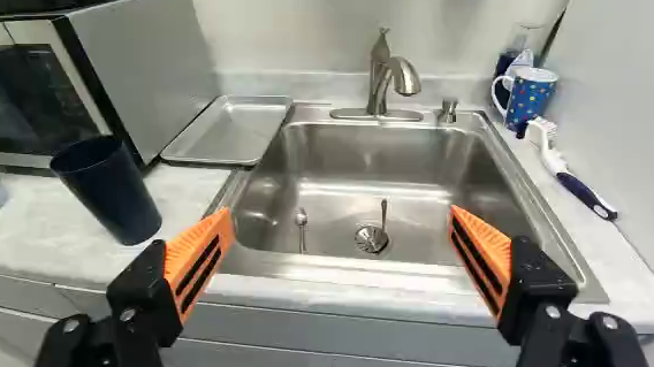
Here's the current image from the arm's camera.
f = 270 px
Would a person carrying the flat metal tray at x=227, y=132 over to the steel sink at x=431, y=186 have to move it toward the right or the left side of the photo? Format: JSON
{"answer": "right"}
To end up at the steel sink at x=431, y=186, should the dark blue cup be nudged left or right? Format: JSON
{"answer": "right"}
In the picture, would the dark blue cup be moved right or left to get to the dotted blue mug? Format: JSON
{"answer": "right"}
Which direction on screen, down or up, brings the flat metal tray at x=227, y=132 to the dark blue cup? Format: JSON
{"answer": "down"}
